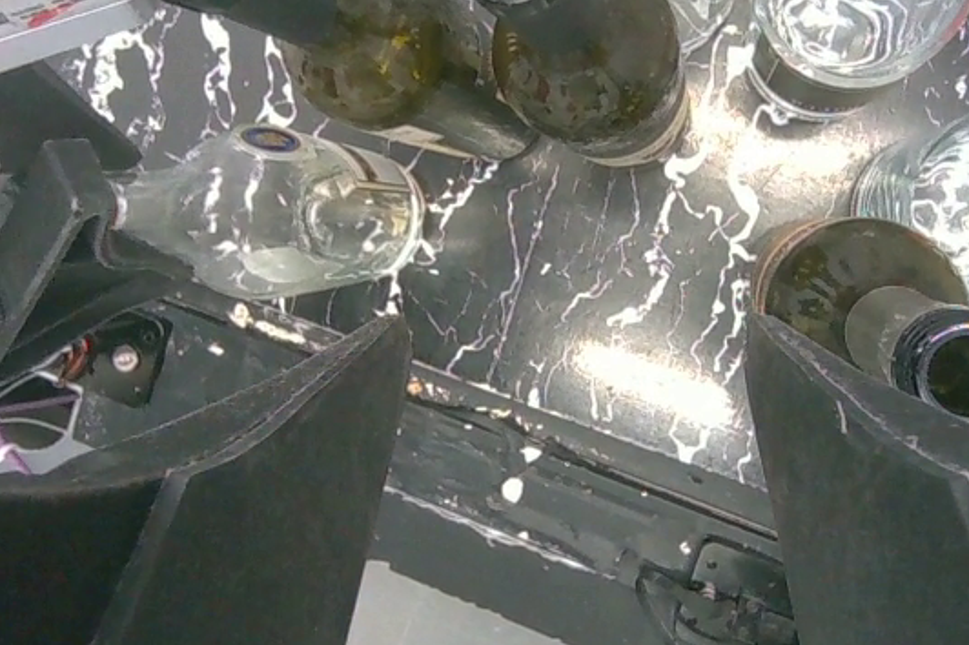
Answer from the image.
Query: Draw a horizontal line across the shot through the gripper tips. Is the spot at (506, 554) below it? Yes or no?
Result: Yes.
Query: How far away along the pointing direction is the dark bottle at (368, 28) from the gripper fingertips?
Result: 0.147 m or so.
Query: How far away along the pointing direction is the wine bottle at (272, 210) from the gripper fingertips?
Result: 0.139 m or so.
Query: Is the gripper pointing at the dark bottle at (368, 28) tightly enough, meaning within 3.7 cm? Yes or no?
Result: no
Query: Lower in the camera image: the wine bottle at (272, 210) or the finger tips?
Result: The finger tips are lower in the camera image.
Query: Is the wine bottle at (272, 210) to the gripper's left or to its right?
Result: Left, no doubt.
